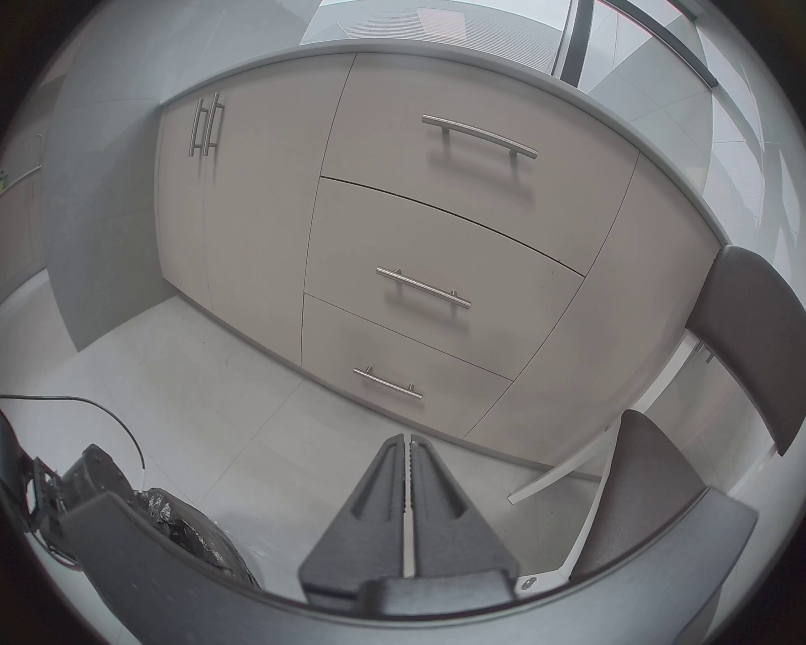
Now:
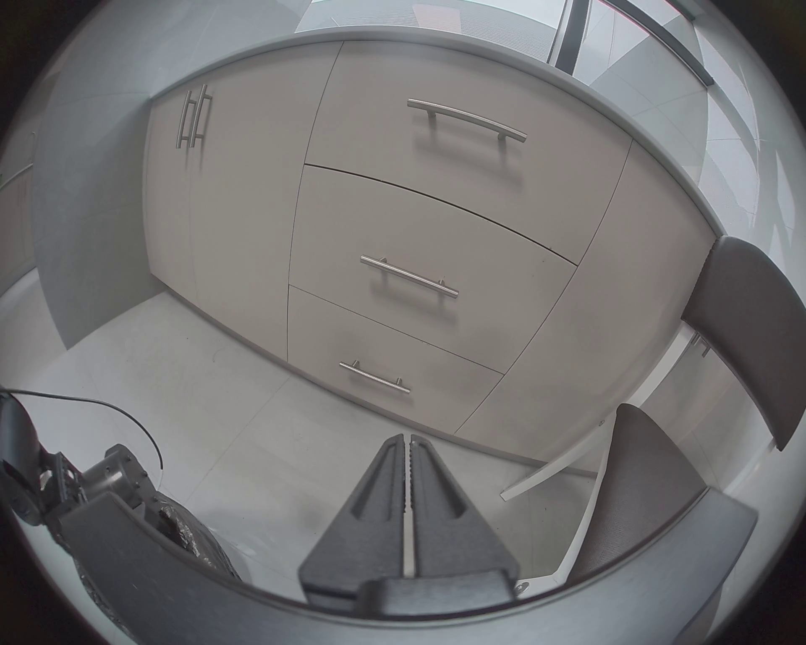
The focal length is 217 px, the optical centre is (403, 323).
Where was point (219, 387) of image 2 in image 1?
[233, 391]
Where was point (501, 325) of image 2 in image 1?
[511, 334]
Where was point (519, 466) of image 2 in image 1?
[526, 470]
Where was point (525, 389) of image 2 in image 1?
[533, 395]
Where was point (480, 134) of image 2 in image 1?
[493, 150]
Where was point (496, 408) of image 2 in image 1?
[505, 413]
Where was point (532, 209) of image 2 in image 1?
[542, 223]
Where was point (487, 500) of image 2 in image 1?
[493, 503]
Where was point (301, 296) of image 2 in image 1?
[316, 304]
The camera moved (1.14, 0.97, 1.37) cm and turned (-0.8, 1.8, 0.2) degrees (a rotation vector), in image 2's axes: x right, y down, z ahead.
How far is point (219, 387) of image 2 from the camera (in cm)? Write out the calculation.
Same point in image 1: (233, 391)
Lens distortion: too large to triangulate
Estimated depth ≈ 47.7 cm
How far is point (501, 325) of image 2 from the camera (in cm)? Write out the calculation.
Same point in image 1: (511, 334)
Lens distortion: small
With the camera's turn undone = (511, 334) rotated by (0.8, -1.8, -0.2) degrees = (503, 330)
Shift in y = 330 - 325 = 5 px, too small to triangulate
Estimated depth ≈ 33.4 cm
